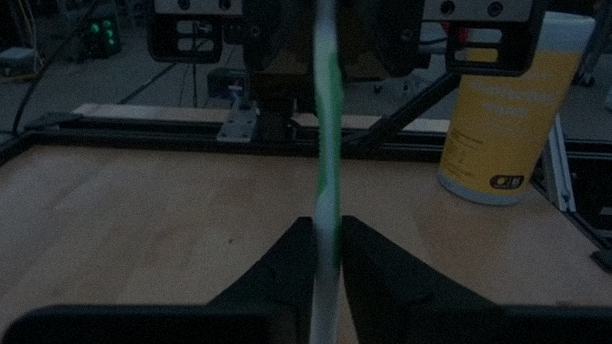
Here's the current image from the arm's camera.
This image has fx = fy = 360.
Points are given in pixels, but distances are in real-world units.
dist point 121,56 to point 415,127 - 4.7m
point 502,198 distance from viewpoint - 0.4m
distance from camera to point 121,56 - 4.3m
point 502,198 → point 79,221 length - 0.5m
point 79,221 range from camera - 0.4m
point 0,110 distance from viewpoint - 2.8m
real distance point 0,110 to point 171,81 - 1.4m
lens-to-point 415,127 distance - 0.6m
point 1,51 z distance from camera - 3.7m
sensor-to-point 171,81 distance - 3.6m
